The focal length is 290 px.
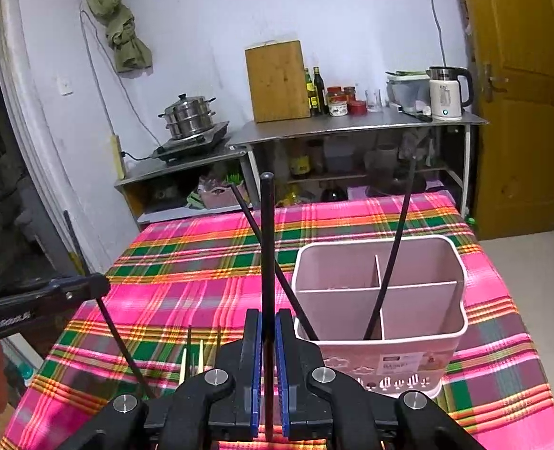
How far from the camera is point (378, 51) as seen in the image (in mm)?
1347

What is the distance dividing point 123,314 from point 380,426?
0.50 meters

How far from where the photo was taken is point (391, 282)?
28.3cm

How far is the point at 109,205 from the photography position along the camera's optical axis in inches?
53.47

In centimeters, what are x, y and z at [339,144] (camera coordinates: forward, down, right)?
(153.6, -43.6, 33.9)

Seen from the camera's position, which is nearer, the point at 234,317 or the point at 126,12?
the point at 234,317

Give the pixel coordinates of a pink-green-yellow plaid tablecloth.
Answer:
(181, 278)

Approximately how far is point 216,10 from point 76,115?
0.96 metres

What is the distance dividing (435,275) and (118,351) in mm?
446

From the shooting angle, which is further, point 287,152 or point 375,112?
point 287,152

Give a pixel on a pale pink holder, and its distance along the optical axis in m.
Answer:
(424,307), 0.237 m

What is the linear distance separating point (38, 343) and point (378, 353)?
6.571 feet

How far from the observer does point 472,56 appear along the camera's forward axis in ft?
4.03

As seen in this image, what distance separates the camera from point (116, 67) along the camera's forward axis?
1384mm

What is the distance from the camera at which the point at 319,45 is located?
4.542 feet

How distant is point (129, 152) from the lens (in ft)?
4.96

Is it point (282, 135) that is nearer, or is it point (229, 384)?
point (229, 384)

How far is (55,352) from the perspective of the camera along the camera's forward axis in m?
0.38

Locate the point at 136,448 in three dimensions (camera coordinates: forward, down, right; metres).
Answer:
(0.049, 0.053, -0.033)
